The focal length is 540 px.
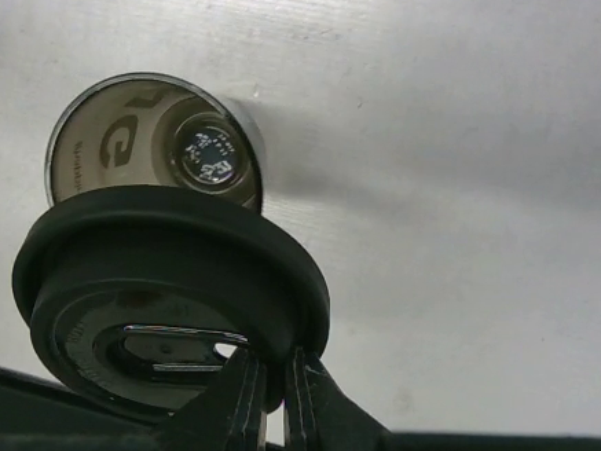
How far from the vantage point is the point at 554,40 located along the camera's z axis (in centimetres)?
26.9

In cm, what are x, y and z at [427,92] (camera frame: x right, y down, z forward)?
(6.4, -6.7, 28.2)

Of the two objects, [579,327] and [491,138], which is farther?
[579,327]

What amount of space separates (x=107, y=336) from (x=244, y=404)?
0.218 feet

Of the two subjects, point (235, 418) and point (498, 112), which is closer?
point (235, 418)

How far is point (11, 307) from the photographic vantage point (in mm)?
346

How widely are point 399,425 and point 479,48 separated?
229mm

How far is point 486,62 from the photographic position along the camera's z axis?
27.5cm

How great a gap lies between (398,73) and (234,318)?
0.192 meters

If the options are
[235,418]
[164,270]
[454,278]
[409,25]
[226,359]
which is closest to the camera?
[235,418]

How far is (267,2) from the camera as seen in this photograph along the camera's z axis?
27.6cm

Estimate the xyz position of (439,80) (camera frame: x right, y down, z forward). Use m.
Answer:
(0.070, -0.073, 0.279)

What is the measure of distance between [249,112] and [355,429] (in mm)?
237

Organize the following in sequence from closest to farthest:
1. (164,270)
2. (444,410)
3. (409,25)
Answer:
(164,270) → (409,25) → (444,410)

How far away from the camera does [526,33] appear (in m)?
0.269

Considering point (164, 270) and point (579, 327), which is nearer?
point (164, 270)

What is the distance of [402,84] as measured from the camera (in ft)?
0.924

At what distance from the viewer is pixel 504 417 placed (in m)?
0.335

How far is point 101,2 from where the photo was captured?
28.3 cm

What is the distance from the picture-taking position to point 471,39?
0.272m

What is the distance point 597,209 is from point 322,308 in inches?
8.41

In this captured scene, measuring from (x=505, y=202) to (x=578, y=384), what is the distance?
124mm

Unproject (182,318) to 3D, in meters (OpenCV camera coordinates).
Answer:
(-0.030, 0.023, 0.133)
